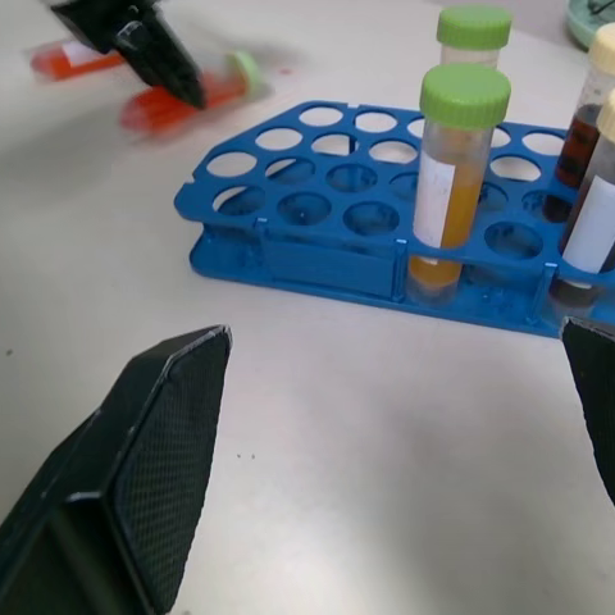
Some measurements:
Q: To get the white label onto the green cap at x=464, y=96, is the required image direction down or up?
A: up
Q: Quick check: is the green cap at x=464, y=96 narrow enough for fingers that open to 0.02 m? (yes/no)
A: No.
Q: Where the green cap at x=464, y=96 is the reference, is the white label right or left of it in the photo?
A: right
